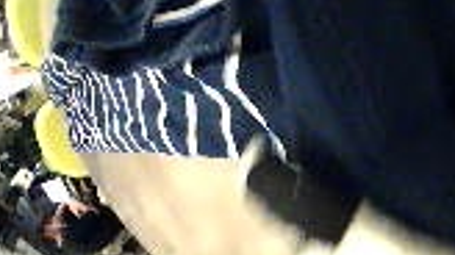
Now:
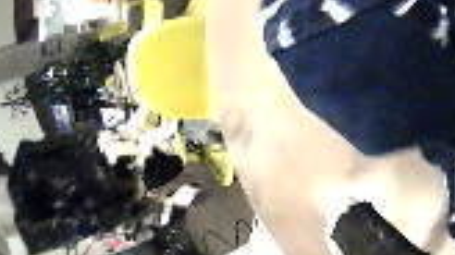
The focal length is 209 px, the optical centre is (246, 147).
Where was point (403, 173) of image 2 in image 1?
[147, 195]
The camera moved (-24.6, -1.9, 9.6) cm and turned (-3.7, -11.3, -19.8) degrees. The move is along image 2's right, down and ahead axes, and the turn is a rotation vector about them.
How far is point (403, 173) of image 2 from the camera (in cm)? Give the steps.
Same point in image 1: (147, 195)
Lens distortion: too large to triangulate
Estimated depth ≈ 18.0 cm
